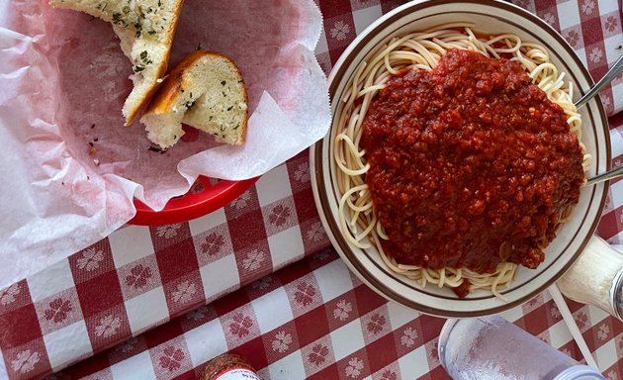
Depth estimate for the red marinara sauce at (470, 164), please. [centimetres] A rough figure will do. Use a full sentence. From the lens, the red marinara sauce at (470, 164) is about 84 centimetres away.
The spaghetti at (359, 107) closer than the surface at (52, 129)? No.
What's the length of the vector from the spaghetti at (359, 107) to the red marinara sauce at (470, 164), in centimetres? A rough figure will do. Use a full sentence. Measured in 3D, the distance from the spaghetti at (359, 107) to the red marinara sauce at (470, 164) is 11 centimetres.
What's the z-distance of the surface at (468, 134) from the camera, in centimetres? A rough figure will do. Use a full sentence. Looking through the camera, the surface at (468, 134) is about 84 centimetres away.
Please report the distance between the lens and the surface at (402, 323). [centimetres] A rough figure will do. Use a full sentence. Seen from the camera, the surface at (402, 323) lies at a depth of 93 centimetres.
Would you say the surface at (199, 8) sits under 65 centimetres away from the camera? No.
